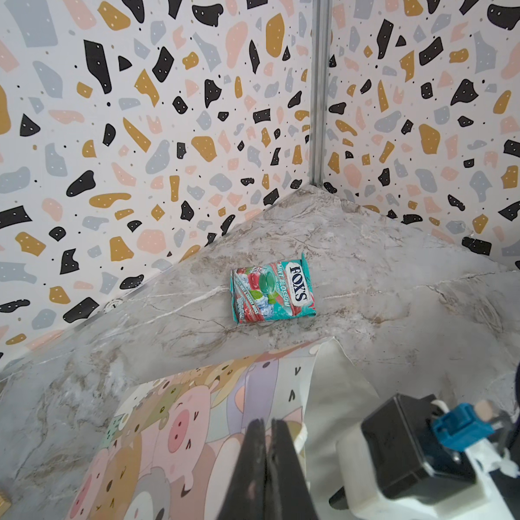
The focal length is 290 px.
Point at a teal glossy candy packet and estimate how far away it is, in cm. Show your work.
Pixel: (270, 289)
Edge pixels: (232, 298), (310, 284)
Span in pixels = sqrt((310 - 232)**2 + (298 - 284)**2) = 79 px
Actual span ~ 14.0 cm
Depth = focal length * actual span / span in pixels = 290 * 14.0 / 79 = 51.4 cm
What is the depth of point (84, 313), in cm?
55.5
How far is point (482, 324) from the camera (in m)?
0.472
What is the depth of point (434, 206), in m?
0.669
